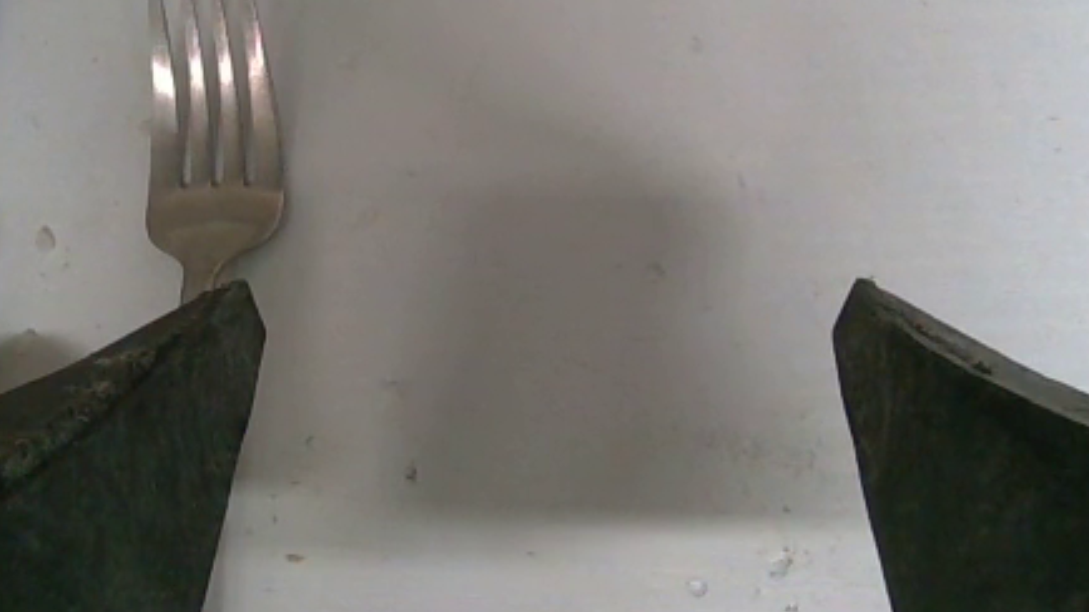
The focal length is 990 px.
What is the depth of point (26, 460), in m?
0.08
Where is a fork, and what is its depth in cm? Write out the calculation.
Position in the image: (214, 211)
Edge pixels: (151, 126), (277, 126)
Size in pixels = 277 − 151 = 126 px
Physical size ≈ 2.6 cm
Depth = focal length × physical size / size in pixels = 990 × 2.6 / 126 = 20.4 cm
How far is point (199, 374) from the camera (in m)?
0.12
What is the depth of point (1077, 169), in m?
0.18
